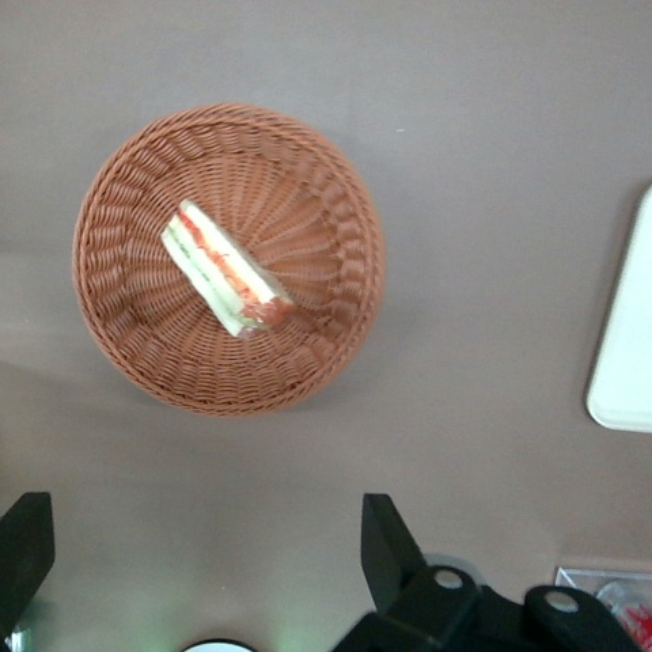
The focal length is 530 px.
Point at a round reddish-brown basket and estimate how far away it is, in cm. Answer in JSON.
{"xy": [125, 340], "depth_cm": 53.7}
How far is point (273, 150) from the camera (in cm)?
49.2
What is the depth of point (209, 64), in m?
0.497
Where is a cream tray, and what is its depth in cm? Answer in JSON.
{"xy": [644, 313], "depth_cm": 53.8}
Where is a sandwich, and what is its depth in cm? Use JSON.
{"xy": [220, 269], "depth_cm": 45.4}
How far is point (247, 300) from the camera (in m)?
0.432
